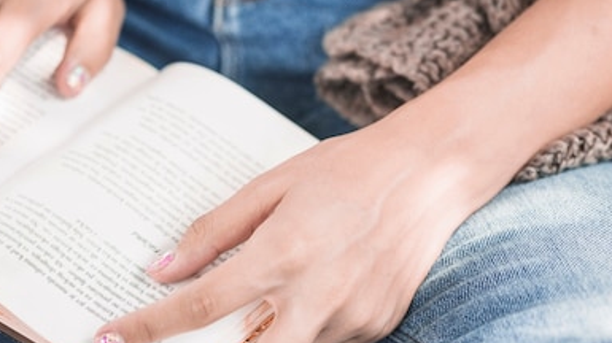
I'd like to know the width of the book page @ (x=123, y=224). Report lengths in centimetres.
12.8 cm
